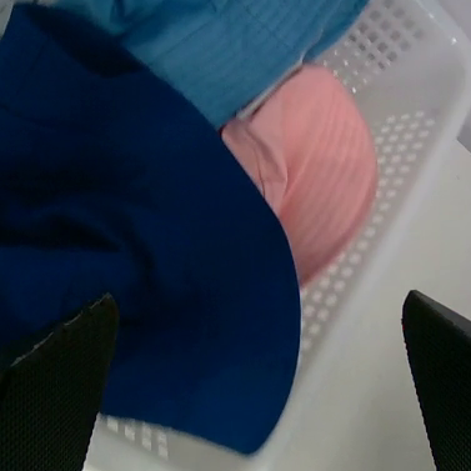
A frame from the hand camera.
Question: If fog creeps into the image from the top edge, which of the pink hat at <305, 146> or the light blue hat at <219, 14> is swallowed first?
Answer: The light blue hat

Question: To move the pink hat at <305, 146> onto the spot of the light blue hat at <219, 14> by the shortest path, which way does it go in the image, left or right?
Answer: Left

Question: After turning the picture upside down, would the light blue hat at <219, 14> end up nearer the bottom edge than the pink hat at <305, 146>?
Answer: Yes

Question: Moving a pointer rightward across the image, is the light blue hat at <219, 14> reached after the pink hat at <305, 146>?
Answer: No

